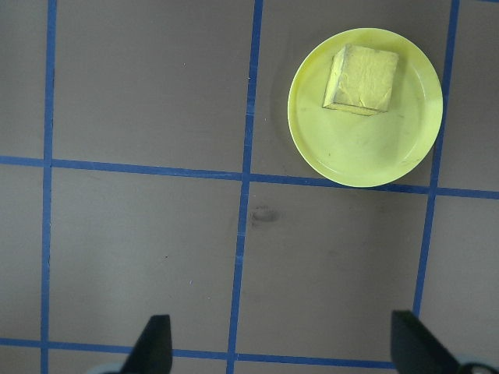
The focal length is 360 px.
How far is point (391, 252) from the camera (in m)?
0.464
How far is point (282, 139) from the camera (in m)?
0.444
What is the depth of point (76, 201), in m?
0.447
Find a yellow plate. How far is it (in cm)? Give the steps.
Pixel: (357, 151)
Opposite edges: (365, 28), (365, 186)
Span in the image = 186 - 28 = 158 px
Real span ≈ 18.3 cm
Depth = focal length * real span / span in the image = 360 * 18.3 / 158 = 41.7 cm
